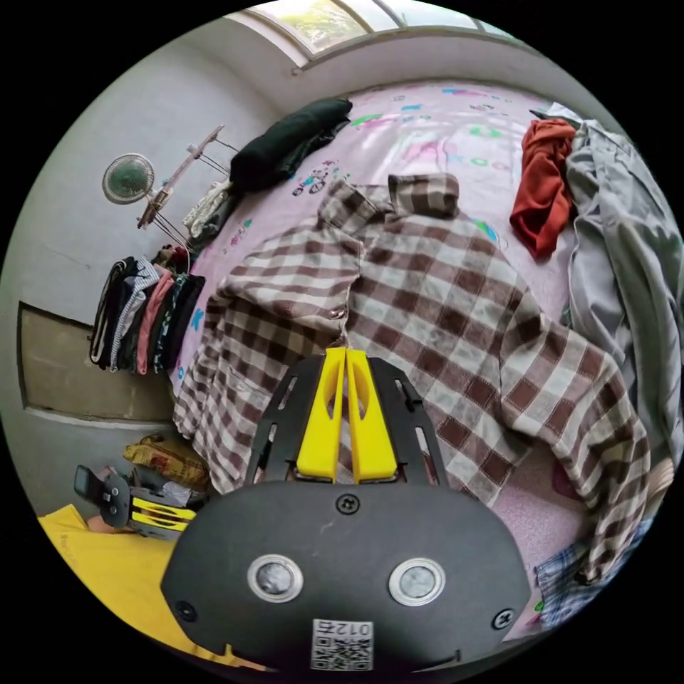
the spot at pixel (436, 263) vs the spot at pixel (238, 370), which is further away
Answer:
the spot at pixel (238, 370)
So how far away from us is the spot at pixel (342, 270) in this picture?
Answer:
approximately 28cm
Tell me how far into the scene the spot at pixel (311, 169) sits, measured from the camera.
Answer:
approximately 45cm
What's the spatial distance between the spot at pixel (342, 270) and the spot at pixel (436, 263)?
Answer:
approximately 14cm
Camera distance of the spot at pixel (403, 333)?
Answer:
approximately 23cm
